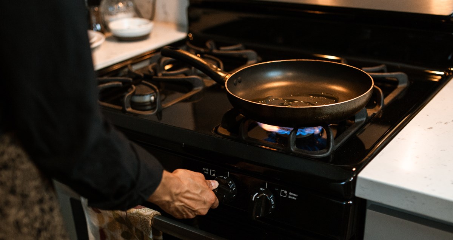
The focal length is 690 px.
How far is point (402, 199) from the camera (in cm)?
116.8
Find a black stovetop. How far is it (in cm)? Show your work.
Location: (256, 157)
Edges: (115, 124), (439, 86)
Size in the image = √((439 − 115)² + (124 − 86)²) = 326 px
Real size ≈ 63.1 cm
Depth = focal length × real size ÷ size in the image = 690 × 63.1 ÷ 326 = 133.6 cm
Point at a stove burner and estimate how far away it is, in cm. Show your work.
Location: (167, 79)
Edges: (99, 101), (255, 53)
Size in the image = √((255 − 99)² + (101 − 53)²) = 163 px
Real size ≈ 38.3 cm
Depth = focal length × real size ÷ size in the image = 690 × 38.3 ÷ 163 = 162.1 cm
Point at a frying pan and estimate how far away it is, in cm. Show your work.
Location: (289, 90)
Edges: (161, 53), (369, 99)
Size in the image = √((369 − 161)² + (99 − 53)²) = 213 px
Real size ≈ 44.7 cm
Depth = focal length × real size ÷ size in the image = 690 × 44.7 ÷ 213 = 144.8 cm
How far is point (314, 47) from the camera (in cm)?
174.5
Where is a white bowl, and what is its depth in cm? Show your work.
Location: (131, 28)
Edges: (109, 28), (153, 26)
Size in the image = √((153 − 109)² + (28 − 26)²) = 44 px
Real size ≈ 12.4 cm
Depth = focal length × real size ÷ size in the image = 690 × 12.4 ÷ 44 = 194.5 cm
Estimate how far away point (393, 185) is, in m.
1.164
